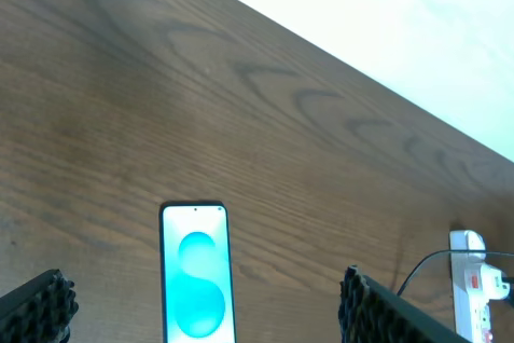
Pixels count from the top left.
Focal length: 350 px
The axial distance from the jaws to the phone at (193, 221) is 23 cm.
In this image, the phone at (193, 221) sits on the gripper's left.
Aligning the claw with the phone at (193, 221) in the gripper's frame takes 2 cm to the left and 13 cm down.
